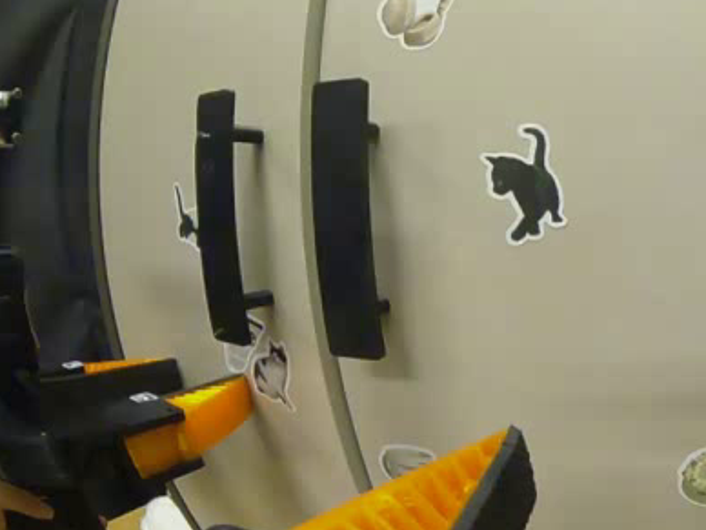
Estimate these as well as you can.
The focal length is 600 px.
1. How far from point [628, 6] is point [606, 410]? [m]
Around 0.222 m.
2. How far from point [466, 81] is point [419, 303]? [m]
Around 0.125 m.
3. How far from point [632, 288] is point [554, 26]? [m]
Around 0.146 m.
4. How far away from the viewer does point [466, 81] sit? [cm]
I'd estimate 26.4 cm.
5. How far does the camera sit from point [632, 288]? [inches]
Point [632, 288] sits about 9.5 in away.
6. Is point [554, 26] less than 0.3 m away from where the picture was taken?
yes
